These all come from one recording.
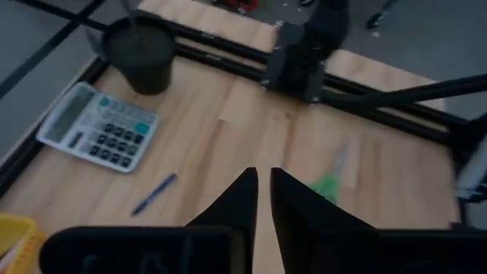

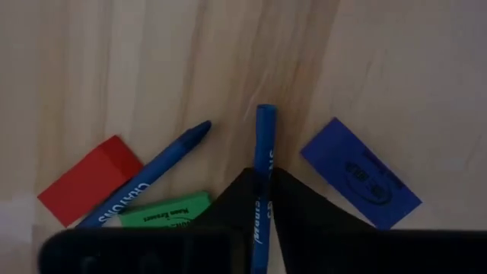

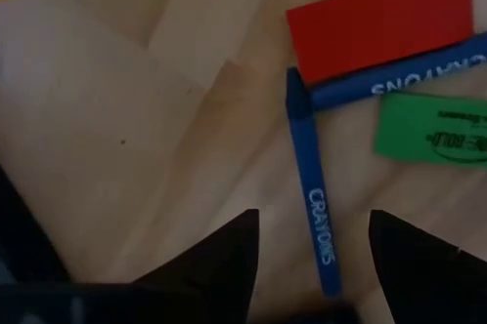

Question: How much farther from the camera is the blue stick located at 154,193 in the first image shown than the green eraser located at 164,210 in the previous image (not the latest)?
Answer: 11.8 inches

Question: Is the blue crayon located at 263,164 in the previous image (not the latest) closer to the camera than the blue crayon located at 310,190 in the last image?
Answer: yes

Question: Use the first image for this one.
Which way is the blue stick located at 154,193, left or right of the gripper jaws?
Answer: left

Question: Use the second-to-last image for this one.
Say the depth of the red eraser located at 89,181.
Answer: 3.5 inches

